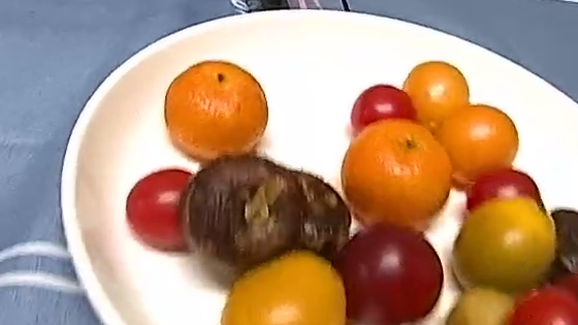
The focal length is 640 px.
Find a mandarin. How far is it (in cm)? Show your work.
Location: (216, 107)
Opposite edges: (164, 121), (266, 98)
Size in pixels = √((266 − 164)² + (121 − 98)²) = 105 px
True size ≈ 4.4 cm
Distance from the camera = focal length × true size ÷ size in pixels = 640 × 4.4 ÷ 105 = 26.8 cm
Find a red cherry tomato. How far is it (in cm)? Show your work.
Location: (160, 208)
Opposite edges: (155, 250), (160, 169)
Size in pixels = √((160 − 155)² + (250 − 169)²) = 81 px
True size ≈ 3.0 cm
Distance from the camera = focal length × true size ÷ size in pixels = 640 × 3.0 ÷ 81 = 23.7 cm
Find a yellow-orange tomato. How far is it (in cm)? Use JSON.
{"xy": [283, 317], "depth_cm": 18.2}
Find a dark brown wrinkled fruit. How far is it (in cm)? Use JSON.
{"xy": [263, 210], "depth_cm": 20.2}
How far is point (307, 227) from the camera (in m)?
0.207
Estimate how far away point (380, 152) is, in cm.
24.2
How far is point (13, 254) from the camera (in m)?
0.218
